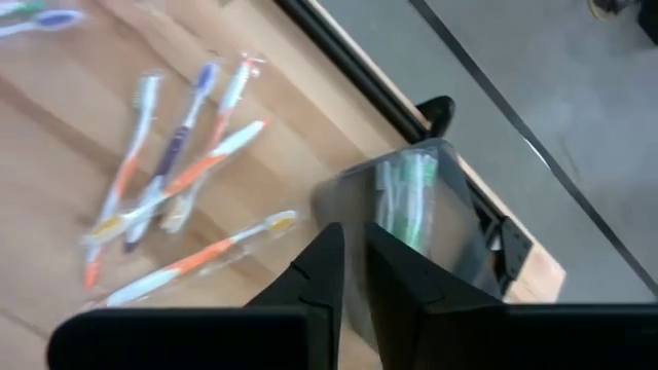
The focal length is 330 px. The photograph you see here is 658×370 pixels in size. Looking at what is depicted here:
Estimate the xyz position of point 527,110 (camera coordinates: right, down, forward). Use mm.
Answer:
(1090, -394, 1811)

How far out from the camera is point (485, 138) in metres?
1.680

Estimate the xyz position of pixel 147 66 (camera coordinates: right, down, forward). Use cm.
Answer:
(-16.3, -10.6, 30.1)

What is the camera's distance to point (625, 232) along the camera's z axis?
205.6 cm

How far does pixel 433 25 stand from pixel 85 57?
164.5 centimetres

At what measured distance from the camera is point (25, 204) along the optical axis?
0.258m

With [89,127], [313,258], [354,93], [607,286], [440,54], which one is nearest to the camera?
[313,258]

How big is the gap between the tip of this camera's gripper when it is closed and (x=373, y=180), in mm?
225

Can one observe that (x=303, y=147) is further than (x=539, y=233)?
No

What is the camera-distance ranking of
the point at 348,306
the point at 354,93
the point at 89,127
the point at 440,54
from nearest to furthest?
the point at 89,127, the point at 348,306, the point at 354,93, the point at 440,54

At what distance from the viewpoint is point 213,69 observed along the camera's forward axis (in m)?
0.323

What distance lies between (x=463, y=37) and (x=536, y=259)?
1511 millimetres

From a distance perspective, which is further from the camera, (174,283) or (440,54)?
(440,54)

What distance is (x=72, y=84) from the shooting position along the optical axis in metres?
0.277

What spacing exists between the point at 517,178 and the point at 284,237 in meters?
1.750

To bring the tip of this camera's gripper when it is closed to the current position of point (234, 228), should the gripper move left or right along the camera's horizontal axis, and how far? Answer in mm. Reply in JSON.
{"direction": "left", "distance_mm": 99}

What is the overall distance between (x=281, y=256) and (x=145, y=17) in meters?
0.257

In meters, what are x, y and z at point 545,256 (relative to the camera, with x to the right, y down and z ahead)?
(0.318, 0.108, 0.485)

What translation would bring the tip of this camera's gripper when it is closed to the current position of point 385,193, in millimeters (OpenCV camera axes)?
(44, -8, 210)

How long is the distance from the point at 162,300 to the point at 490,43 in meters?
1.955

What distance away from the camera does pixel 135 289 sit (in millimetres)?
275

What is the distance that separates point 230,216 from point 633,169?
278.5 cm

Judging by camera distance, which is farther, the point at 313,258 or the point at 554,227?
the point at 554,227

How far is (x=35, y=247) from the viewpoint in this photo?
0.848 feet

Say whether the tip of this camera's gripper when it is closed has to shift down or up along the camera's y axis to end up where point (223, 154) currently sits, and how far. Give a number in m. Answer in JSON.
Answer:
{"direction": "up", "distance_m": 0.044}

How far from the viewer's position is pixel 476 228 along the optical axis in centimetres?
42.5

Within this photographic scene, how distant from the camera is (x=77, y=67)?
0.918ft
